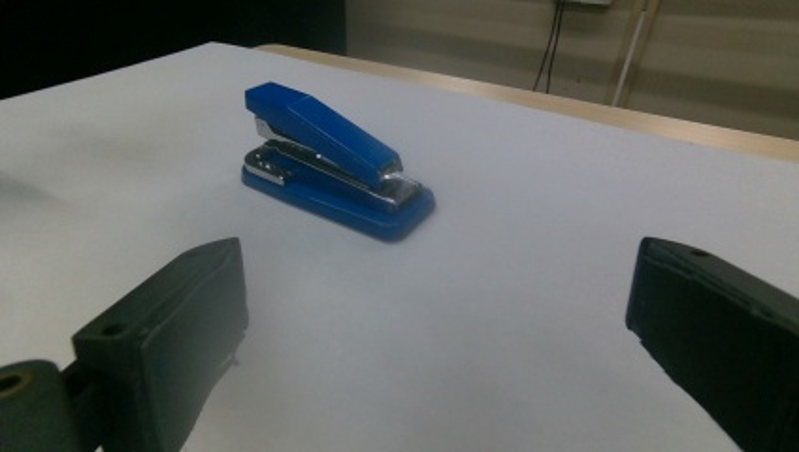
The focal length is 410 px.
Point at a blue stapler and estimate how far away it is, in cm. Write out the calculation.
Location: (323, 164)
Endpoints: (313, 211), (351, 123)
Apparent size = sqrt((351 - 313)**2 + (211 - 123)**2) = 96 px
Physical size ~ 5.8 cm
Depth = focal length * physical size / apparent size = 410 * 5.8 / 96 = 24.8 cm
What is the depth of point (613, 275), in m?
0.207
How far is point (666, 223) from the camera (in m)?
0.240
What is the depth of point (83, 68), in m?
0.749
